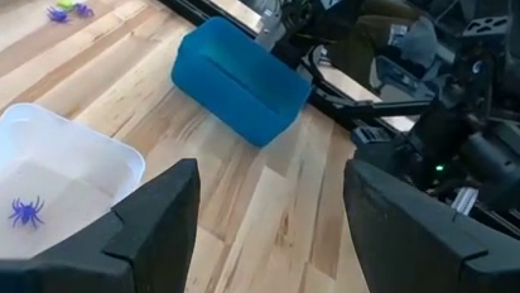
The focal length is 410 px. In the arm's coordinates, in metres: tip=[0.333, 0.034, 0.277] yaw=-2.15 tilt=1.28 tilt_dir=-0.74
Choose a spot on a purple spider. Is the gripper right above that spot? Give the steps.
Purple spider: pixel (27, 211)
Where the gripper would land: below the image
Offset right in the image ≈ -0.076 m
Offset up in the image ≈ 0.147 m
Image right, in the arm's axes = (cos(yaw), sin(yaw)) = (cos(-2.15), sin(-2.15)) = (-0.547, -0.837)
Image up, in the arm's axes = (-sin(yaw), cos(yaw)) = (0.837, -0.547)
Move = offset right × image right + offset up × image up = -0.076 × (-0.547, -0.837) + 0.147 × (0.837, -0.547) = (0.165, -0.017) m
New position = tip + move = (0.333, 0.034) + (0.165, -0.017) = (0.498, 0.017) m
Distance to move = √(0.165² + (-0.017)²) = 0.166 m
Lined up (within 0.02 m)? 0.166 ≥ 0.02, so no
